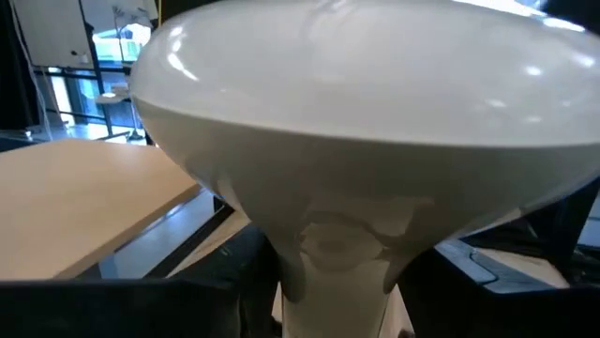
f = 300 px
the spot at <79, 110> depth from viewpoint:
3.109 m
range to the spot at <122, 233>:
0.535 m
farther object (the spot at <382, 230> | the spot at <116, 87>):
the spot at <116, 87>
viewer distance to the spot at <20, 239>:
0.504 m
